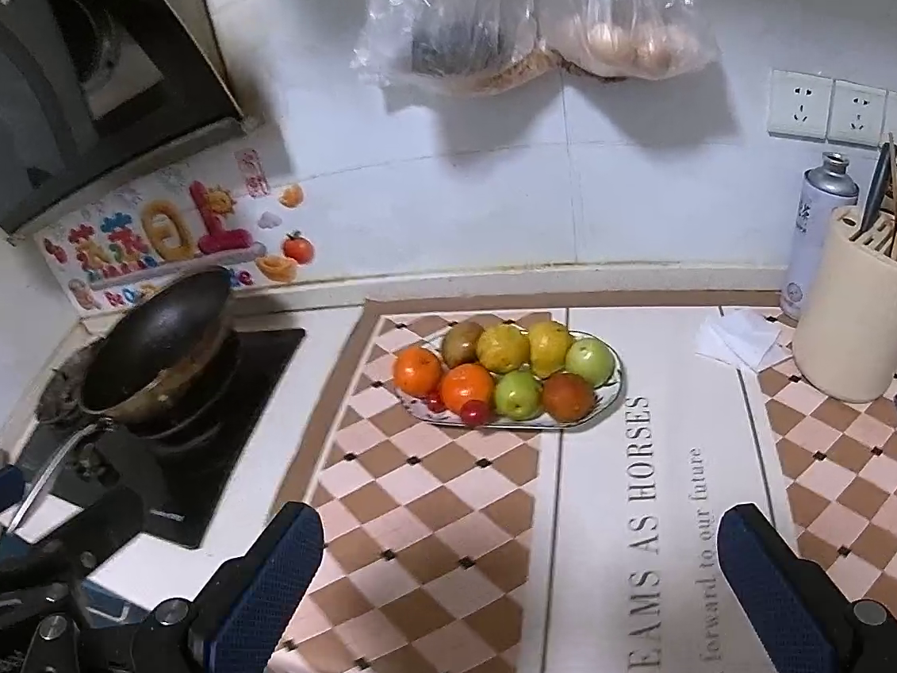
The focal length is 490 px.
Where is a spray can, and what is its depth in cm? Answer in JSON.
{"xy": [828, 188], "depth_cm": 49.4}
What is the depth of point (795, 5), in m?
0.39
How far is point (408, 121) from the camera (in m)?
0.57
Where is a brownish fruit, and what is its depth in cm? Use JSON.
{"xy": [568, 396], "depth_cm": 52.4}
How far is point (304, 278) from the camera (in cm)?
78.0
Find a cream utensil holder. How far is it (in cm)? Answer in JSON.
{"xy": [868, 303], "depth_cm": 43.4}
